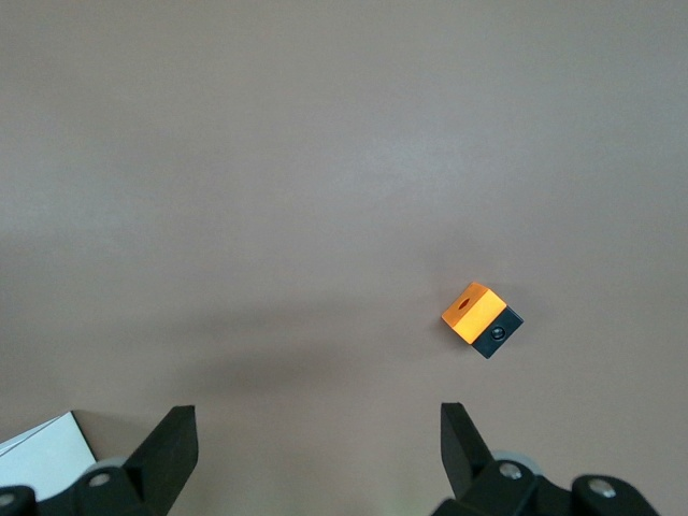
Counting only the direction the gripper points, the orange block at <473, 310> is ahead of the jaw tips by 14.7 inches.
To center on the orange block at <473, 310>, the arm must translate right.
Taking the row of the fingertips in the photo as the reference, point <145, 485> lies below it.
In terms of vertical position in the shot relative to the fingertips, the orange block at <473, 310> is further up.
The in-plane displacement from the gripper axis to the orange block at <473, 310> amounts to 7.1 inches right and 2.0 inches down.
